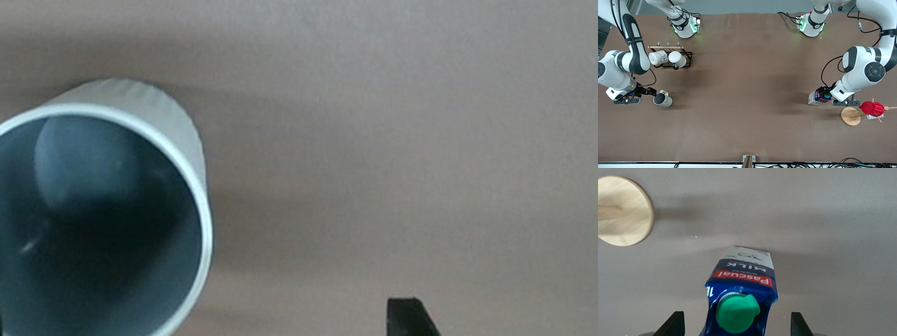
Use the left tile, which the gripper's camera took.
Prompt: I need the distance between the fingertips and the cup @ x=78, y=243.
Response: About 12.7 centimetres from the cup @ x=78, y=243.

